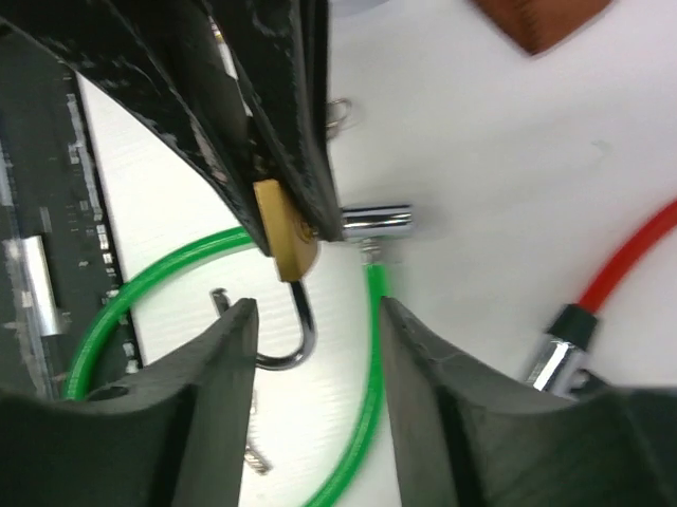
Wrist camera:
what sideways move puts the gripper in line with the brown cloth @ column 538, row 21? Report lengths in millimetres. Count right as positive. 128
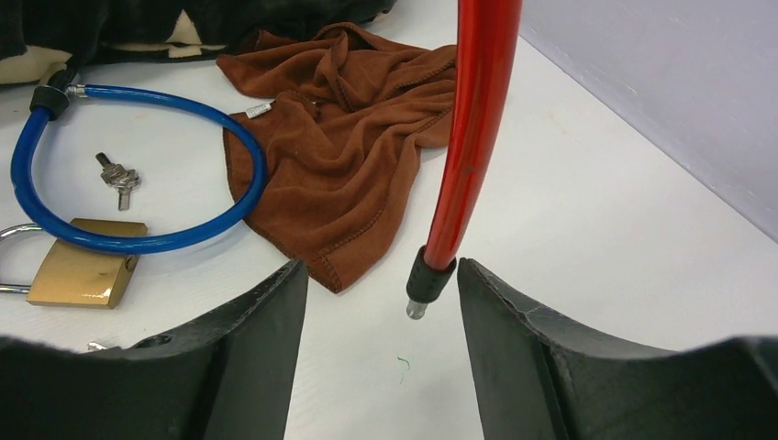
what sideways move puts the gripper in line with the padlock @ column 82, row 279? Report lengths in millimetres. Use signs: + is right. -202
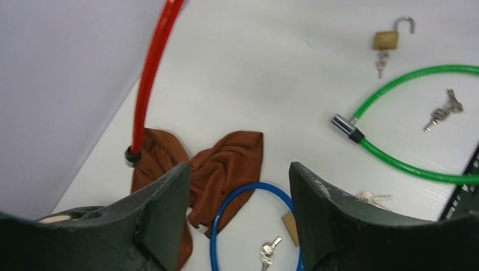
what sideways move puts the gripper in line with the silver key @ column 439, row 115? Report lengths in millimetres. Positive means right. 300
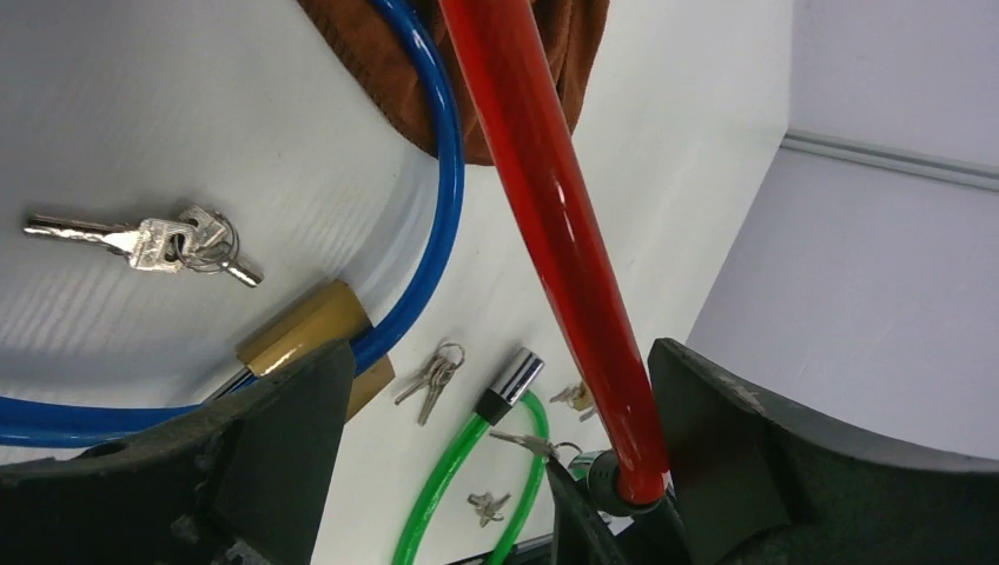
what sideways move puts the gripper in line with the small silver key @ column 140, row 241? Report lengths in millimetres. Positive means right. -110
